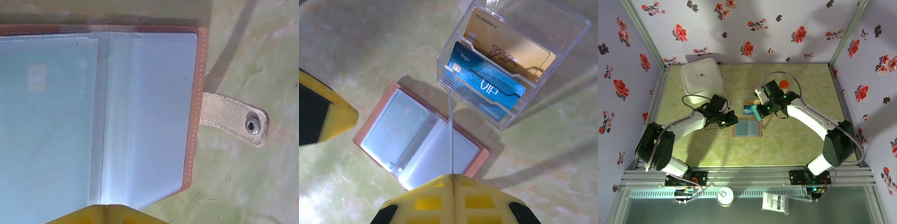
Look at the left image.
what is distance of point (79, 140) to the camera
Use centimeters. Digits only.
15.8
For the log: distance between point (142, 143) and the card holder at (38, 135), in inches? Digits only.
2.5
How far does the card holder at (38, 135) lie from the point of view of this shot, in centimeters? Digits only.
14.3
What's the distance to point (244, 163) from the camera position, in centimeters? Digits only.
30.4
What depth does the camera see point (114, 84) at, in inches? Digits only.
6.5
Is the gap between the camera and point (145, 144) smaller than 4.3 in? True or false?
false
